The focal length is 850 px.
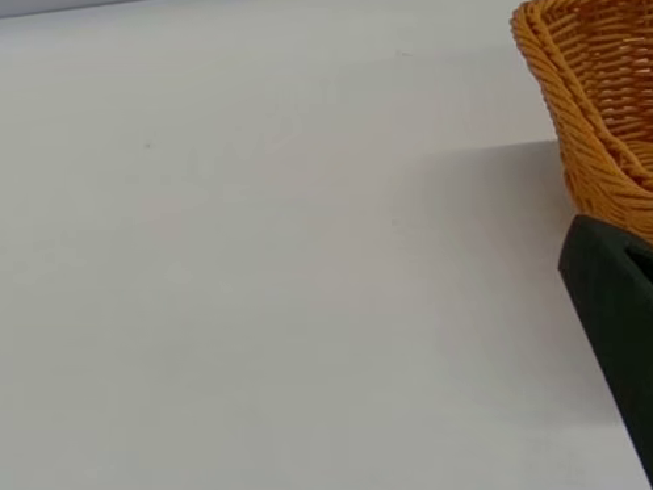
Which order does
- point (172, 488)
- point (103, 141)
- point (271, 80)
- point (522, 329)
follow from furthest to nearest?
point (271, 80), point (103, 141), point (522, 329), point (172, 488)

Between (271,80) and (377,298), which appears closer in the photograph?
(377,298)

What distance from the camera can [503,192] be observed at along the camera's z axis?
1.608 ft

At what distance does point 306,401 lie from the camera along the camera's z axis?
0.374 meters

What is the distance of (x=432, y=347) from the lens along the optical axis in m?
0.400

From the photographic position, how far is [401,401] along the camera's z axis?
375mm

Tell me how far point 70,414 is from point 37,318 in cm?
7.0

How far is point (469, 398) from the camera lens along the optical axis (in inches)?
14.82

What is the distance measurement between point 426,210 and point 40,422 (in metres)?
0.236

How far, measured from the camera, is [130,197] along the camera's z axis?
1.630 feet

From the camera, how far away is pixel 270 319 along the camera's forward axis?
415mm

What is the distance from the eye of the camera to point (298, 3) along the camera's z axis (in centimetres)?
69.8

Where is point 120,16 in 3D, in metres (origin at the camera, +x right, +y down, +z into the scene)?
(-0.174, -0.192, 0.701)

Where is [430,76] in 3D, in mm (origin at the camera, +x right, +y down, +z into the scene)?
(67, -113, 595)

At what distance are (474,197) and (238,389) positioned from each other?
0.186 metres

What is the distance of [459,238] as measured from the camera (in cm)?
46.0

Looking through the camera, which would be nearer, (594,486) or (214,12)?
(594,486)

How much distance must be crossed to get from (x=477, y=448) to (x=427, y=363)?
0.050 meters

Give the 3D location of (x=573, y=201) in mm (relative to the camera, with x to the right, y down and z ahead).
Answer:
(130, -23, 482)

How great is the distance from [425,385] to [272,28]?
0.375 meters

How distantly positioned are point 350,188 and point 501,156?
0.091 metres

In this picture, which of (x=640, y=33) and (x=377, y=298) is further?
(x=640, y=33)

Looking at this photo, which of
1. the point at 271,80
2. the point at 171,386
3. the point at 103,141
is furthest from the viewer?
the point at 271,80
